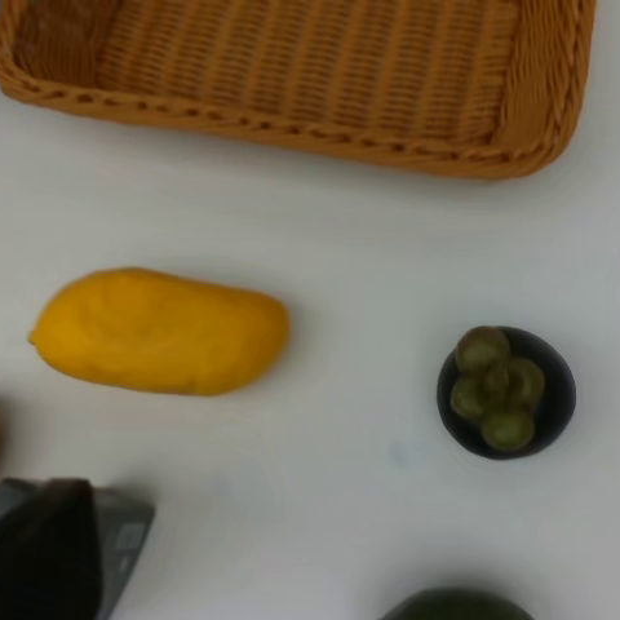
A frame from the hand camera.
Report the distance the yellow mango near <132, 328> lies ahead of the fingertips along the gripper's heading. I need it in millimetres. 248 millimetres
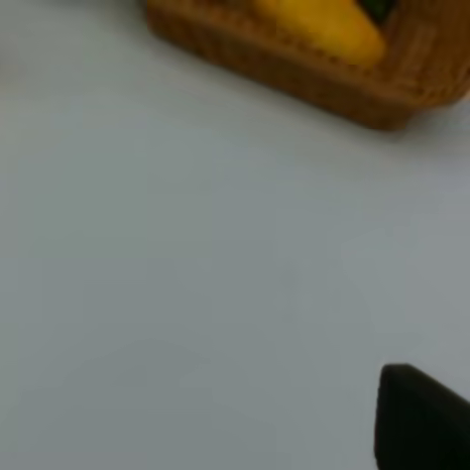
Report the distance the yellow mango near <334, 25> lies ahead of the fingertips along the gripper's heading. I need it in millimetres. 395 millimetres
